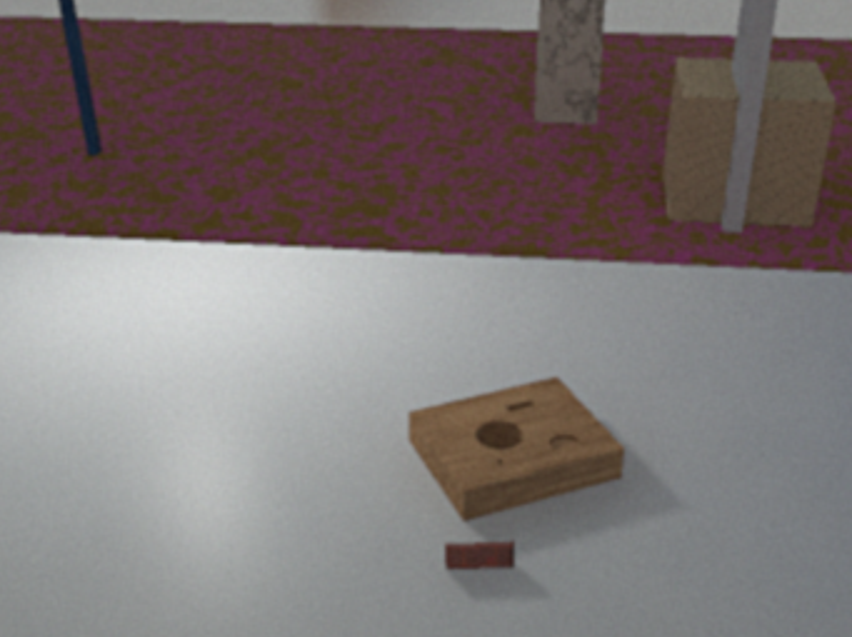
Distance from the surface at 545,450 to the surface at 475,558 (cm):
15.4 cm
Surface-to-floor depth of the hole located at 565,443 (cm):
0.6 cm
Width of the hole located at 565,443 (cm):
3.1 cm
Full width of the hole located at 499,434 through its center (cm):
5.0 cm
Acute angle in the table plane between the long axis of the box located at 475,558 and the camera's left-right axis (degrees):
2°
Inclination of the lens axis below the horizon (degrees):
30°
